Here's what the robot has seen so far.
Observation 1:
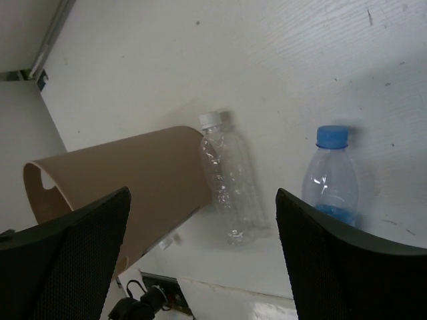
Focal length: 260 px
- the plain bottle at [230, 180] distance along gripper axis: 0.179 m
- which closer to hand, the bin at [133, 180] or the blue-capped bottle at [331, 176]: the bin
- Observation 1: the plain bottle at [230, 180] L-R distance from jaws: right by 0.034 m
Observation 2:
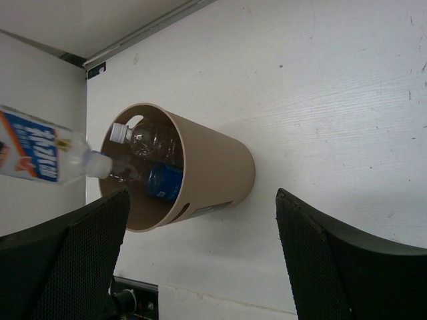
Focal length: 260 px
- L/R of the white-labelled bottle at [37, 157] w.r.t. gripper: left
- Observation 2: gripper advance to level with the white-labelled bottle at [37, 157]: 0.087 m
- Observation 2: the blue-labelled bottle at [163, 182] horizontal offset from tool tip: left by 0.082 m
